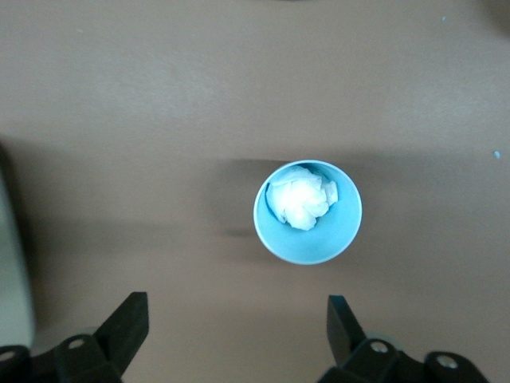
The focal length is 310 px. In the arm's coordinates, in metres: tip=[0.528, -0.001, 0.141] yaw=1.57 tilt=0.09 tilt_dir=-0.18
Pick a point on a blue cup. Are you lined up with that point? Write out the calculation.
Blue cup: pixel (314, 246)
Where the gripper would land: (249, 231)
Gap right in the image: about 0.055 m
Gap up in the image: about 0.003 m
Image right, in the arm's axes = (cos(yaw), sin(yaw)) = (cos(1.57), sin(1.57)) = (0.001, 1.000)
Image up, in the arm's axes = (-sin(yaw), cos(yaw)) = (-1.000, 0.001)
Move = gap right * image right + gap up * image up = 0.055 * (0.001, 1.000) + 0.003 * (-1.000, 0.001) = (-0.003, 0.055) m
Goal = tip + move = (0.528, -0.001) + (-0.003, 0.055) = (0.525, 0.054) m
Distance to move = sqrt((-0.003)^2 + 0.055^2) = 0.055 m
Lined up (within 0.02 m)? 0.055 >= 0.02, so no
